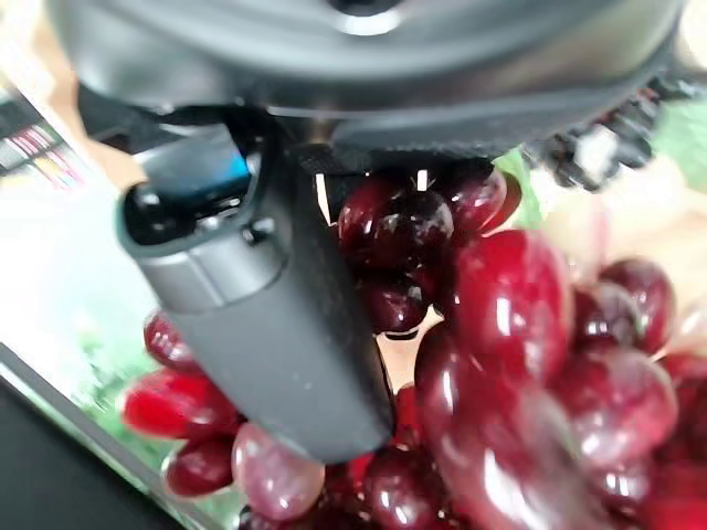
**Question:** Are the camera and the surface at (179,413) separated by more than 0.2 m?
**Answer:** nope

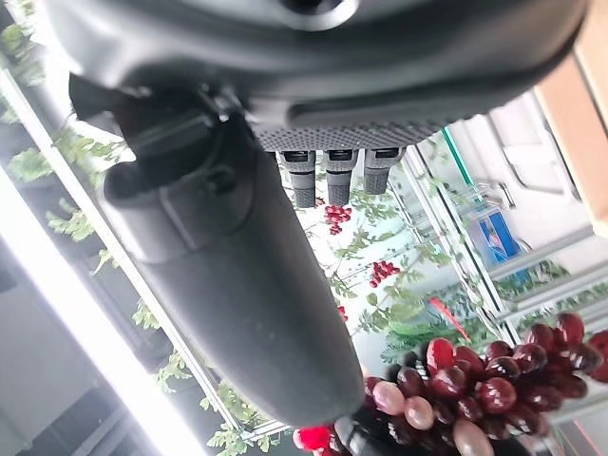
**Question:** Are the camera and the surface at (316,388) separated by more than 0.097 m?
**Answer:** nope

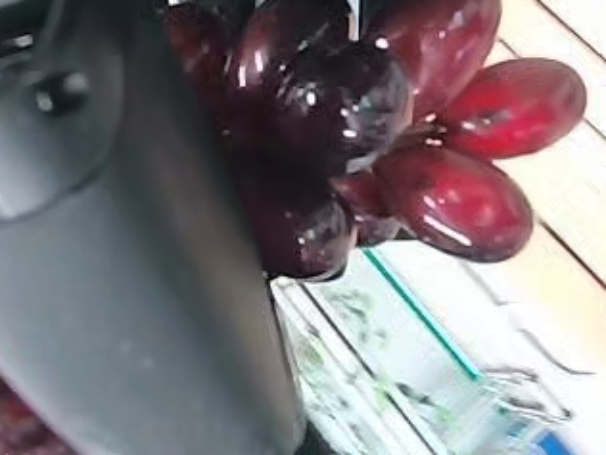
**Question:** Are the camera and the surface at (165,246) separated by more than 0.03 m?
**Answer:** yep

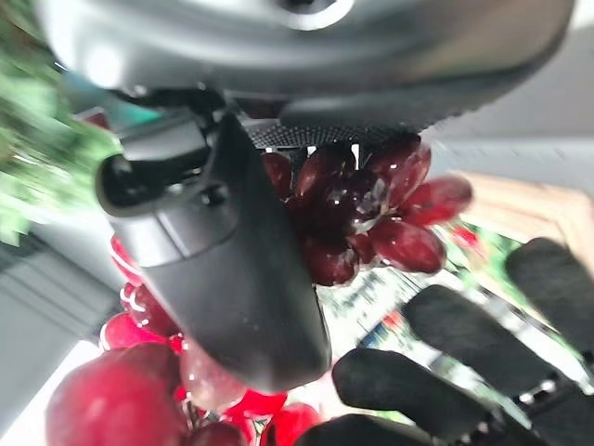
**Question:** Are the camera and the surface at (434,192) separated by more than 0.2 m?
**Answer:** nope

